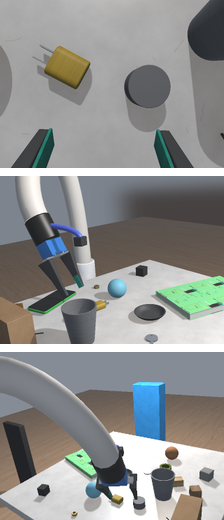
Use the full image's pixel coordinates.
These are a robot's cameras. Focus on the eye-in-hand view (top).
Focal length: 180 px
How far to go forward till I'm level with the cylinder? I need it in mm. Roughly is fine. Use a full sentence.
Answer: Counting only the direction the gripper points, the cylinder is ahead of the jaw tips by 50 millimeters.
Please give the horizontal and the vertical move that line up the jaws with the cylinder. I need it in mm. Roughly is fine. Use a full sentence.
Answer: Centering the claw on the cylinder means moving it 38 millimeters to the right and 13 millimeters up.
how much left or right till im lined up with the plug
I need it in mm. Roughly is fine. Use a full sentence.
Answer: Taken left-right from the claw, the plug is located 35 millimeters to the left.
